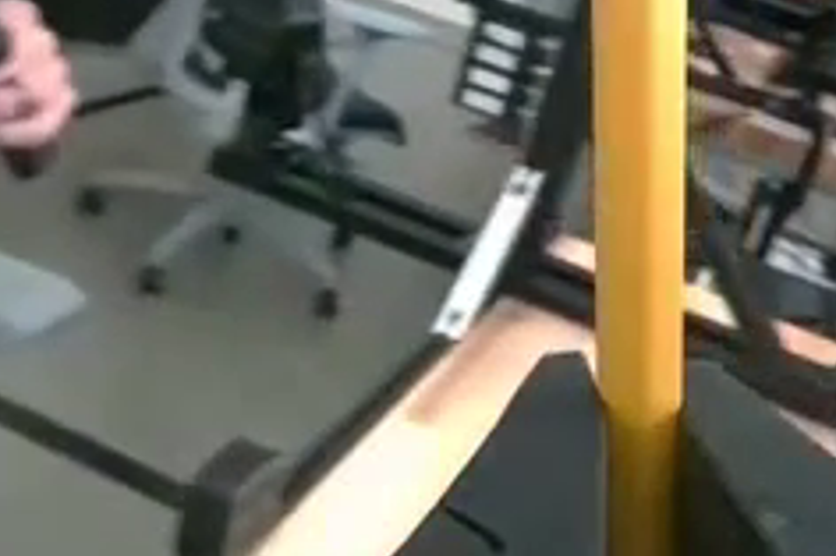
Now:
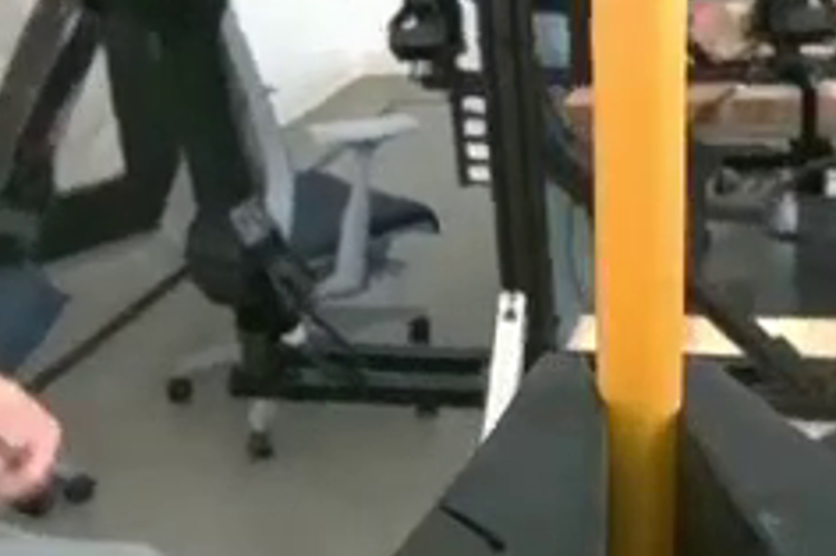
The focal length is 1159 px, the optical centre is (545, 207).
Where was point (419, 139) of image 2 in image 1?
[425, 52]
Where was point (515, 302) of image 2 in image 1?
[529, 178]
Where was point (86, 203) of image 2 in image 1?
out of view
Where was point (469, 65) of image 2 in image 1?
out of view
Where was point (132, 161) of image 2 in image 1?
out of view
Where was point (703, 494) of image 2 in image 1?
on the gripper
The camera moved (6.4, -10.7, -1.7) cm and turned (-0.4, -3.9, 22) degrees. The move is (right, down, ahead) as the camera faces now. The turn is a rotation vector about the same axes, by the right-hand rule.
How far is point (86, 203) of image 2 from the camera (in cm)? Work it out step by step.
Match in image 1: out of view, so can't triangulate
Depth by eye ≈ 349.6 cm
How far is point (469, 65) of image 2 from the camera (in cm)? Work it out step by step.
Match in image 1: out of view, so can't triangulate
Depth by eye ≈ 208.3 cm
